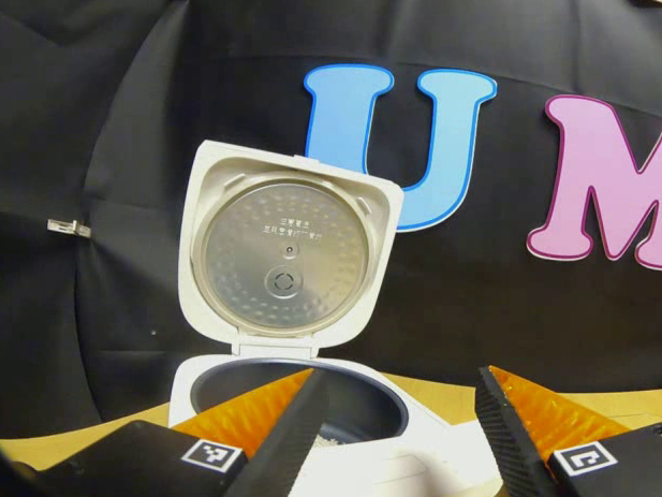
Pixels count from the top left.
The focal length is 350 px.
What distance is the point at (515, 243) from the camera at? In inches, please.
Along the camera's viewing axis, the point at (515, 243) is 19.3 in out.
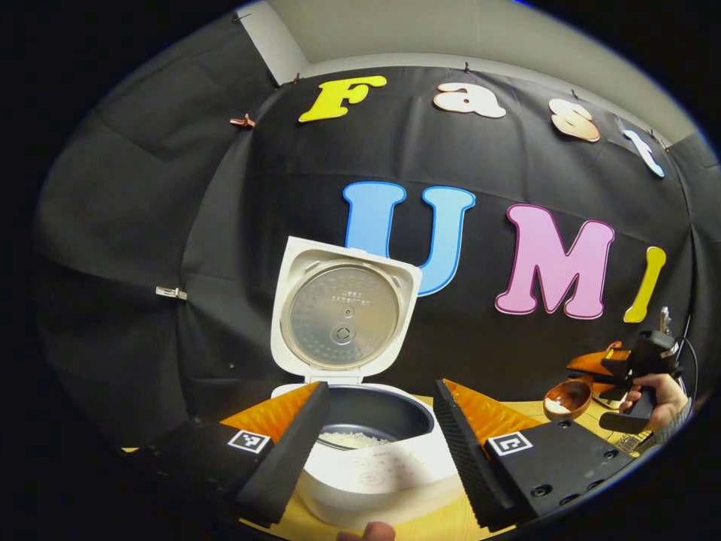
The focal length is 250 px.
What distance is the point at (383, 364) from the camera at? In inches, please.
Along the camera's viewing axis, the point at (383, 364) is 17.7 in out.
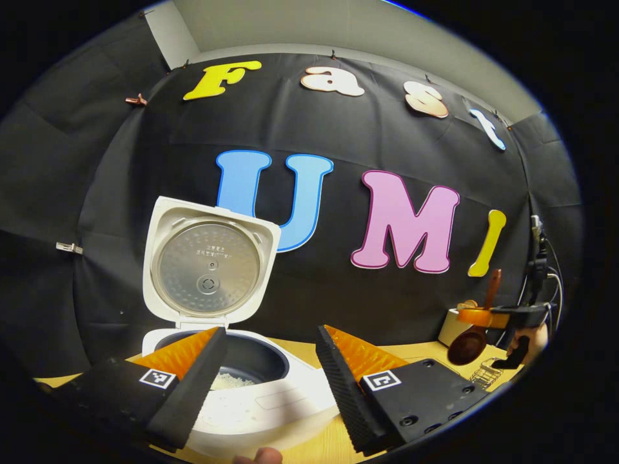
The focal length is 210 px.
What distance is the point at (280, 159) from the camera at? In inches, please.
Along the camera's viewing axis, the point at (280, 159) is 21.6 in out.
